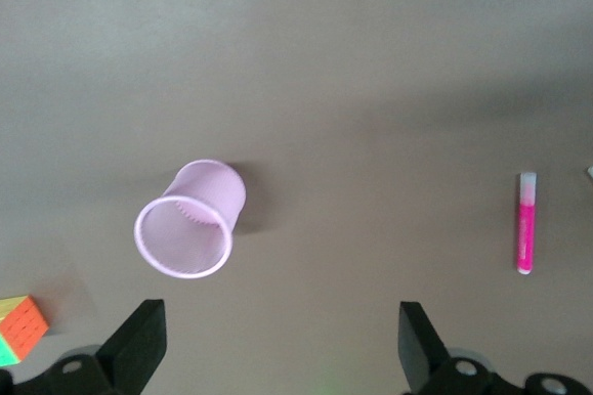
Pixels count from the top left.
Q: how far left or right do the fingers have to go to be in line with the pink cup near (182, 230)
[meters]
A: 0.129 meters left.
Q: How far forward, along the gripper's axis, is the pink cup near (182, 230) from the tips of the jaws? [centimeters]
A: About 27.5 centimeters.
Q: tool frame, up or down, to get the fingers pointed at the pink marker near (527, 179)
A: Up.
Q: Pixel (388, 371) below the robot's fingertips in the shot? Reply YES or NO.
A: YES.
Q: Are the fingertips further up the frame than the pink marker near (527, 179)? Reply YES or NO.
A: NO.
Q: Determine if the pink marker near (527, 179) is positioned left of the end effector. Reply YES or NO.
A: NO.
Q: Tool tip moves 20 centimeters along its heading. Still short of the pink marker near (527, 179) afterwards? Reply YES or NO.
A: YES.
